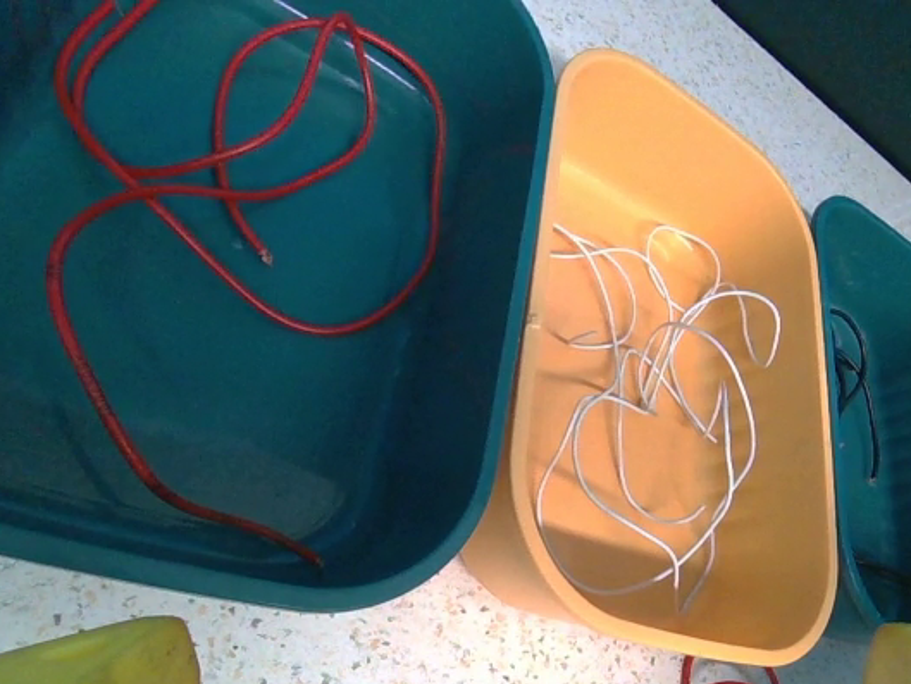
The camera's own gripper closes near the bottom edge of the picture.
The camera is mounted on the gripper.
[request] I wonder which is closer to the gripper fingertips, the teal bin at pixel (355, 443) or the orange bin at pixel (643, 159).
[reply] the teal bin
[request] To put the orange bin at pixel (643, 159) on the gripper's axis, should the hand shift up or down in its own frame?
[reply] up
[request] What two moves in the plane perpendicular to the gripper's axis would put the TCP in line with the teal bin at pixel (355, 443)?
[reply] 6.1 cm to the left, then 4.5 cm down
